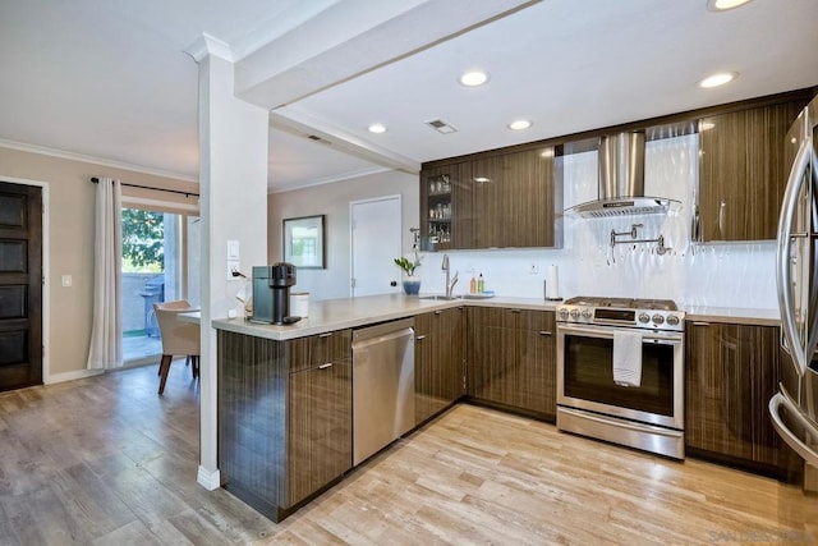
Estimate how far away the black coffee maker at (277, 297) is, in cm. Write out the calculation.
Endpoints: (276, 262), (276, 324)
True size ≈ 32.2 cm
Size in pixels = 324 - 262 = 62 px
Focal length ≈ 370 px
Depth = focal length * true size / size in pixels = 370 * 32.2 / 62 = 192.2 cm
